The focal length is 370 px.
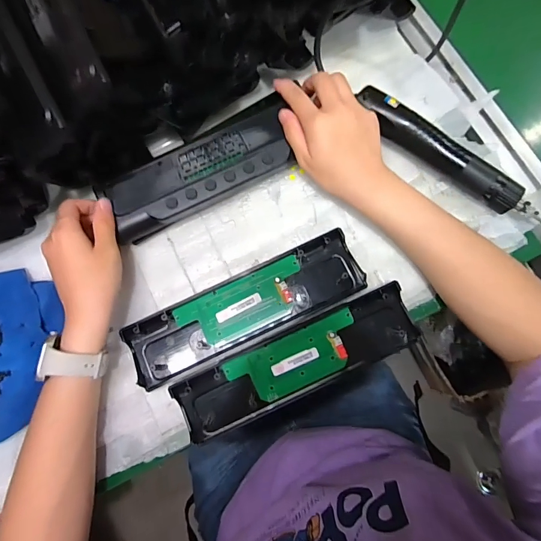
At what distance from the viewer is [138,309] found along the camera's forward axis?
1.299 feet

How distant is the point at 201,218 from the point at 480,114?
1.113ft

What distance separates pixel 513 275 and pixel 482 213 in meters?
0.090

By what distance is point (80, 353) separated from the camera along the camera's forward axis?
1.085 feet

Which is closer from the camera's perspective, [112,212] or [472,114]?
[112,212]

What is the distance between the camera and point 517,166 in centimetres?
41.8

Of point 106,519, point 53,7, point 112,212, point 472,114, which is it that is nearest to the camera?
point 53,7

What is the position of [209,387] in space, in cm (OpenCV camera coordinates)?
(-6.2, 11.9, 37.7)

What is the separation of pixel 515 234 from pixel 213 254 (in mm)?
322

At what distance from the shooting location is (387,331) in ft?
1.258

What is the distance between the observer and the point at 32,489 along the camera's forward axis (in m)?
0.310

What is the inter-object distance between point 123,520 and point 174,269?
1.013 meters

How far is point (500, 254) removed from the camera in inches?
13.74

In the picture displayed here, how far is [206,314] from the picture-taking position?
14.95 inches

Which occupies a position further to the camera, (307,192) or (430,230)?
(307,192)

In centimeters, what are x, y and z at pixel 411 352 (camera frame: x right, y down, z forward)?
(41.8, 24.3, 110.4)

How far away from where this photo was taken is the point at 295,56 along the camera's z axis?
1.364 ft

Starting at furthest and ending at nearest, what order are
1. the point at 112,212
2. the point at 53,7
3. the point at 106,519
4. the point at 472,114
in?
the point at 106,519, the point at 472,114, the point at 112,212, the point at 53,7

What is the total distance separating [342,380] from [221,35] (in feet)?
1.530

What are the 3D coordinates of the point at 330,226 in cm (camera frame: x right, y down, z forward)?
(6.5, -4.8, 40.5)

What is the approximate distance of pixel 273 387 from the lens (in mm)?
367

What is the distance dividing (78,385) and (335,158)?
31.5cm

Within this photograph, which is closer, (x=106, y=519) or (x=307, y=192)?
(x=307, y=192)
